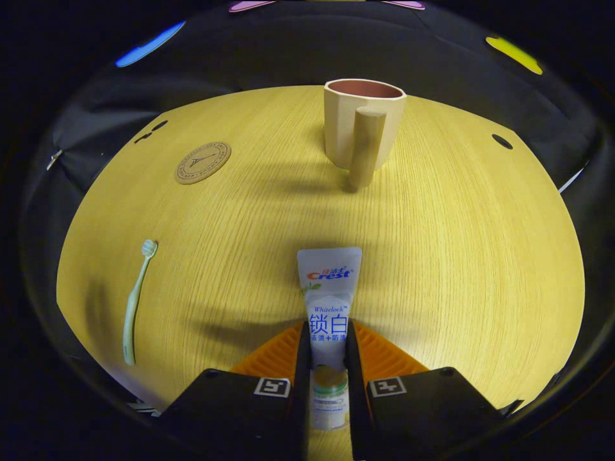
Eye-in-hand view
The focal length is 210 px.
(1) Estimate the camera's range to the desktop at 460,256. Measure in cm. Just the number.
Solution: 14.9
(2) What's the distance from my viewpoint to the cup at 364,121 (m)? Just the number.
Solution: 0.116
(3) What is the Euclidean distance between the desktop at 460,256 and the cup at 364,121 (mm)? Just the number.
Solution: 152
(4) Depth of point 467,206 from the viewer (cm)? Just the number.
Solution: 17.4
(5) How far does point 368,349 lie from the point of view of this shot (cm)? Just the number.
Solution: 9.1
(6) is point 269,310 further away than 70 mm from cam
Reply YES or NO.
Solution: YES
